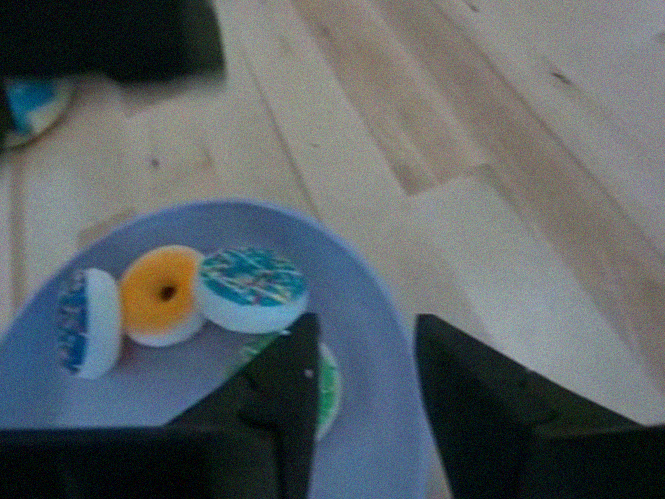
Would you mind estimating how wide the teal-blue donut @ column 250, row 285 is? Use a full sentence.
Edge to edge, the teal-blue donut @ column 250, row 285 spans 1.8 inches.
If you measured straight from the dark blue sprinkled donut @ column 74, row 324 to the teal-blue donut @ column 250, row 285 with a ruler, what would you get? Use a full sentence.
The Euclidean distance from the dark blue sprinkled donut @ column 74, row 324 to the teal-blue donut @ column 250, row 285 measures 3.1 inches.
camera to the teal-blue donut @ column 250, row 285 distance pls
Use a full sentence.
The teal-blue donut @ column 250, row 285 is at a depth of 7.2 inches.
